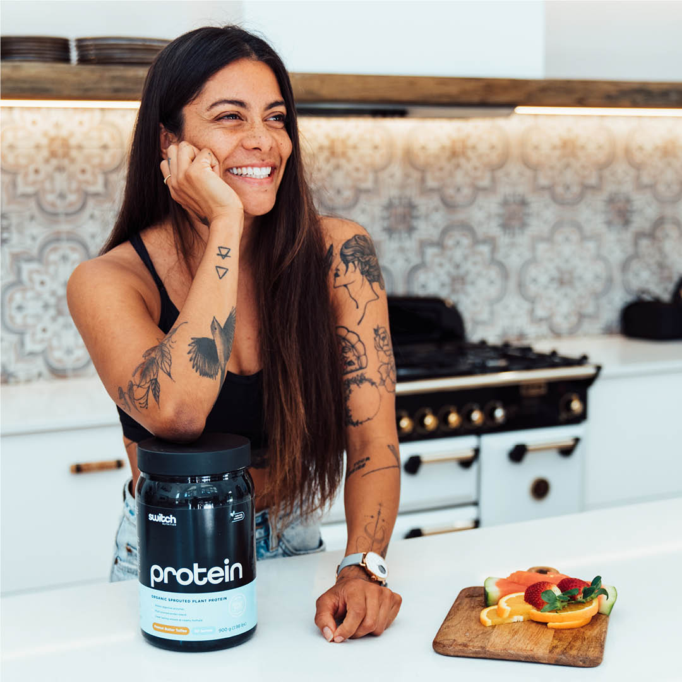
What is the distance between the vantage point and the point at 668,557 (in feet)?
3.81

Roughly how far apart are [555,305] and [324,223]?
2.06 m

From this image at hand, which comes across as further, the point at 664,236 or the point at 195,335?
the point at 664,236

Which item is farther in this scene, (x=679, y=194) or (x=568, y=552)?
(x=679, y=194)

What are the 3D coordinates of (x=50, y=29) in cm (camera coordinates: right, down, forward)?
(-87, -93, 259)

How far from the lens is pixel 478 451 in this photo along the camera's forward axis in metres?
2.52

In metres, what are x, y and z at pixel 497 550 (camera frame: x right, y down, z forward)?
(0.22, 0.29, 1.19)

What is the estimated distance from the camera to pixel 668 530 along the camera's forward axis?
1267 mm

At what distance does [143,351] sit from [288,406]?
28cm

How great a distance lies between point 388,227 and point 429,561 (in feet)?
6.58

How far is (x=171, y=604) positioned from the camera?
33.7 inches

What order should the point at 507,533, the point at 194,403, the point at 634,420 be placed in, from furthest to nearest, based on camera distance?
the point at 634,420
the point at 507,533
the point at 194,403

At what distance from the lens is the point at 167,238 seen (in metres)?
1.36

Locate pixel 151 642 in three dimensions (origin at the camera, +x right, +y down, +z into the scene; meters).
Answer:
(-0.20, 0.32, 0.90)

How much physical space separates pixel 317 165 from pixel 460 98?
0.58m

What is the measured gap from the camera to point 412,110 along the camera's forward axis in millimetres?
2711

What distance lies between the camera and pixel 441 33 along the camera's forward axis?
2512 mm

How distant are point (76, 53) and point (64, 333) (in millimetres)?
845

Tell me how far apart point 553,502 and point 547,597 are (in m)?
1.77

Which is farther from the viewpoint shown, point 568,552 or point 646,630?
point 568,552

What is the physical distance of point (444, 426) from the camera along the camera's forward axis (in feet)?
8.08

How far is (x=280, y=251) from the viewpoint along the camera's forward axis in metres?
1.37

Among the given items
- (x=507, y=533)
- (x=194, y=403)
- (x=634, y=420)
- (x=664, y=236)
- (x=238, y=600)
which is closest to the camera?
(x=238, y=600)
